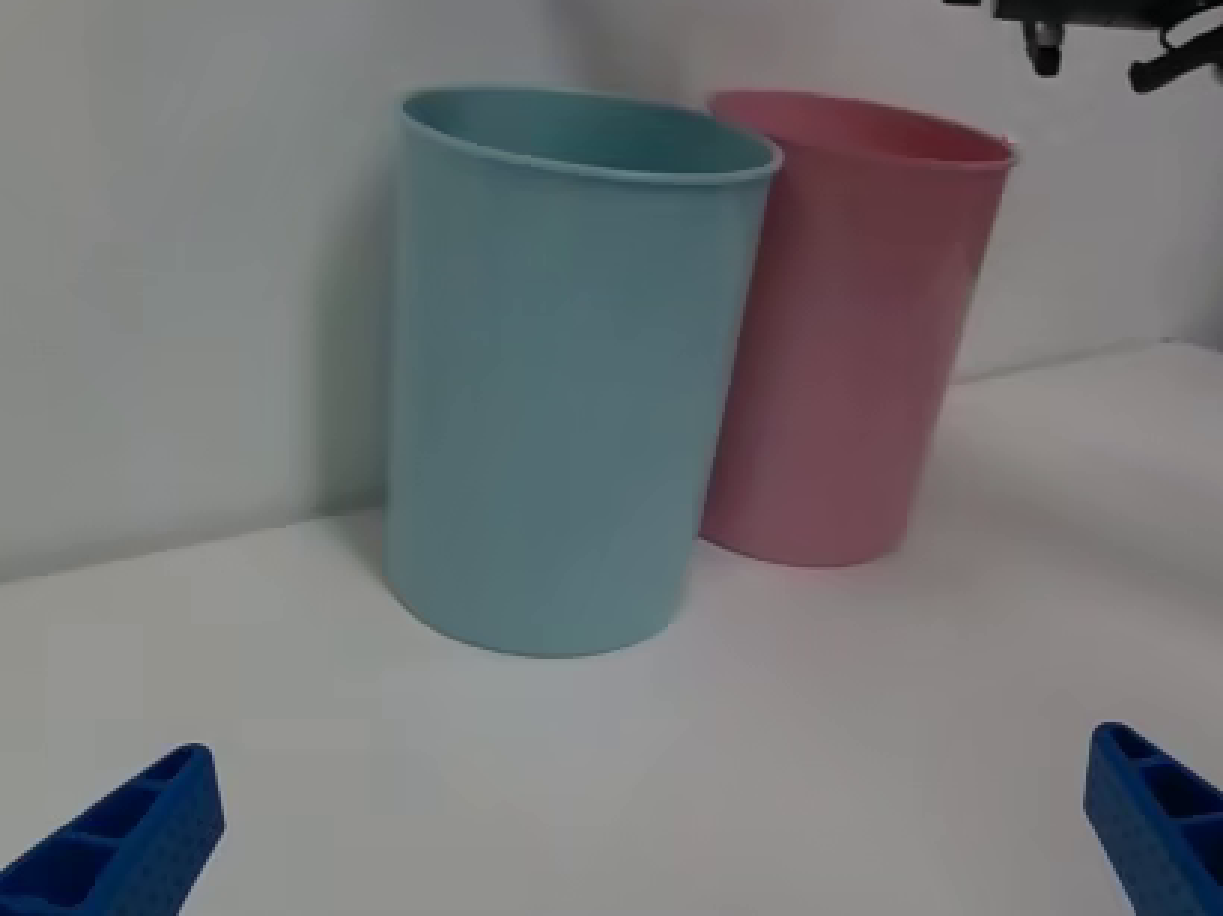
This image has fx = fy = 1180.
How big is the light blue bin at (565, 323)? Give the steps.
Real size ≈ 26.5 cm
Edge pixels: (511, 651), (595, 97)
Size in pixels = √((595 - 511)² + (651 - 97)²) = 560 px
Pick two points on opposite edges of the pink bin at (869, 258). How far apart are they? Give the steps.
Real size ≈ 24.8 cm
Edge pixels: (853, 563), (862, 101)
Size in pixels = √((862 - 853)² + (563 - 101)²) = 462 px
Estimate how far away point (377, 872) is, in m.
0.374
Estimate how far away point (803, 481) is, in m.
0.577
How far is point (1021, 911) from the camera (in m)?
0.395
